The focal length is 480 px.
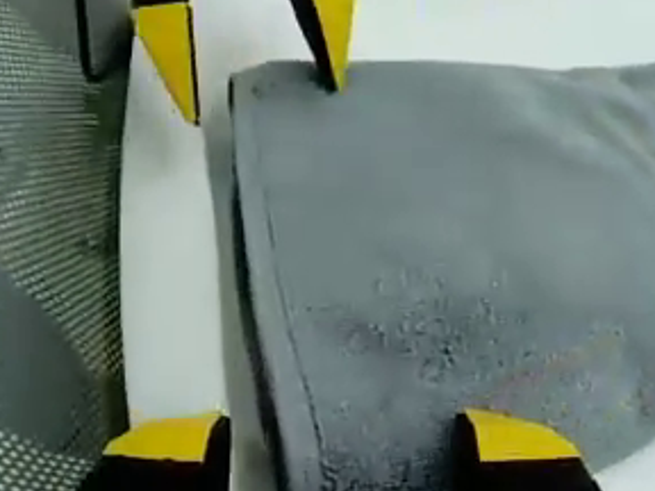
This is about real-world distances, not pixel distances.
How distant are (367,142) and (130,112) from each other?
4.56 inches

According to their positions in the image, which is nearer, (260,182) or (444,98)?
(260,182)

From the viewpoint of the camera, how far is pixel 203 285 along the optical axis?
164mm

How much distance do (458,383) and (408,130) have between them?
104 millimetres

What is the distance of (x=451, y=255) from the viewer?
0.159 metres

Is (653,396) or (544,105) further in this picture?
(544,105)

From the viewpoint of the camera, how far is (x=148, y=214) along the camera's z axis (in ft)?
0.590

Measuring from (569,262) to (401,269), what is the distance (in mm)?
64

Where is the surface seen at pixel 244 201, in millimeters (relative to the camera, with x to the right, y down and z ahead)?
(-29, -15, 166)

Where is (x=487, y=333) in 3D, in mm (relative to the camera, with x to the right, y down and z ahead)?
(50, 28, 143)

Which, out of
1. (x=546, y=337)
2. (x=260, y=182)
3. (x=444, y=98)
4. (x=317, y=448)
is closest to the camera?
(x=317, y=448)

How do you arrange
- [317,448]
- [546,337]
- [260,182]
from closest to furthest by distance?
[317,448] < [546,337] < [260,182]

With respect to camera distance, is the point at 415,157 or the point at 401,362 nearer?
the point at 401,362

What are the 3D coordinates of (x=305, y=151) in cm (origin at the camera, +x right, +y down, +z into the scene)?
(-0.8, -3.6, 18.0)

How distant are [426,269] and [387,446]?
61mm

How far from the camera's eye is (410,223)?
16.5 centimetres

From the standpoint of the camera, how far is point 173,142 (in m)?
0.202

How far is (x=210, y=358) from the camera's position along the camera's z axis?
5.92 inches

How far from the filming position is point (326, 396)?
127mm

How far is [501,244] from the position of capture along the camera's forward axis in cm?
16.2

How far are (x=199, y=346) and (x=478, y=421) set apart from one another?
0.091 meters

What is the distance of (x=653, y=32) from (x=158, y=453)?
1.429 feet

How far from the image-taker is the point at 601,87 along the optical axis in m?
0.222
